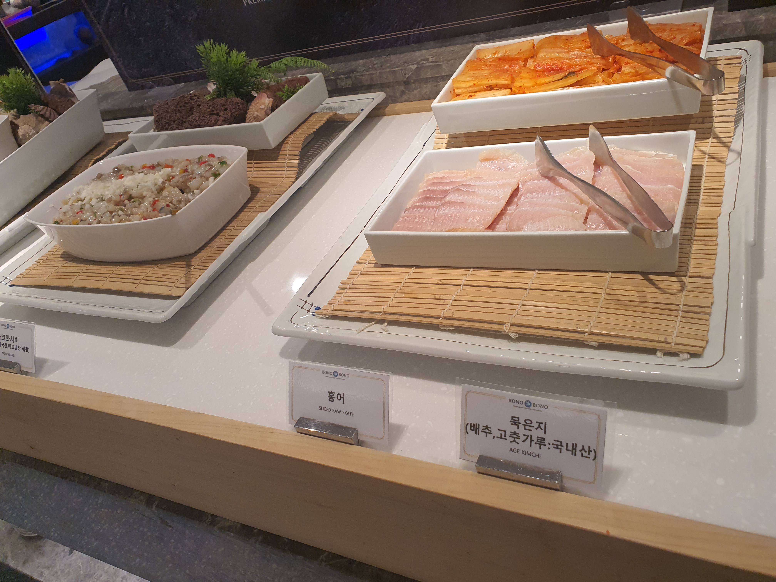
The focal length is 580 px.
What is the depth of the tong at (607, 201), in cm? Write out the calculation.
Endpoints: (536, 136), (672, 225)
Physical span ≈ 13.5 cm
Span in the image = √((672 - 536)² + (225 - 136)²) = 163 px
Depth = focal length × physical span / span in the image = 580 × 13.5 / 163 = 48.0 cm
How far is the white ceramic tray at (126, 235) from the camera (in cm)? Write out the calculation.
Endpoints: (26, 219), (250, 191)
Physical span ≈ 30.3 cm
Span in the image = √((250 - 26)² + (219 - 191)²) = 226 px
Depth = focal length × physical span / span in the image = 580 × 30.3 / 226 = 77.8 cm
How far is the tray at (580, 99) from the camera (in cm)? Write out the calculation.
Endpoints: (432, 102), (706, 56)
Physical span ≈ 30.4 cm
Span in the image = √((706 - 432)² + (102 - 56)²) = 278 px
Depth = focal length × physical span / span in the image = 580 × 30.4 / 278 = 63.4 cm
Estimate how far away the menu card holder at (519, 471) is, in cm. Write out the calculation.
Endpoints: (476, 462), (562, 481)
Physical span ≈ 5.6 cm
Span in the image = √((562 - 476)² + (481 - 462)²) = 88 px
Depth = focal length × physical span / span in the image = 580 × 5.6 / 88 = 36.9 cm
